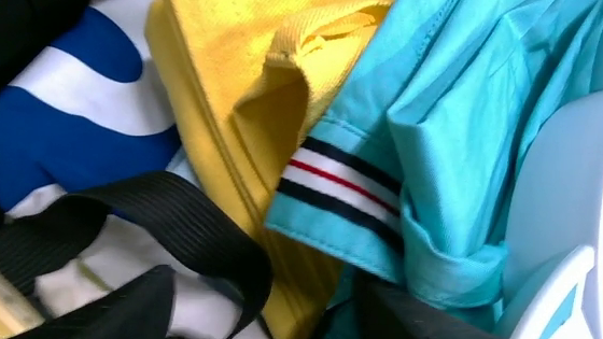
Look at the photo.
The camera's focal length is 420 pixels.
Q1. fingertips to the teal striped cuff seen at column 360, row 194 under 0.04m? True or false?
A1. false

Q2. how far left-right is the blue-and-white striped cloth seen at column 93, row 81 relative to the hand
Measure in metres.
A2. 0.069 to the left

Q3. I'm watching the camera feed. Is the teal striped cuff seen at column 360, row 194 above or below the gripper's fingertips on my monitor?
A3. above

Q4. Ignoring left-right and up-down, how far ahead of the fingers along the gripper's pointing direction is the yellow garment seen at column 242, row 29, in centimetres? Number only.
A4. 6.2

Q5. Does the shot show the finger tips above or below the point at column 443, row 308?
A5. above

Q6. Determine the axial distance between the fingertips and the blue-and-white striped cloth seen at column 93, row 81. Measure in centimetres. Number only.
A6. 7.2

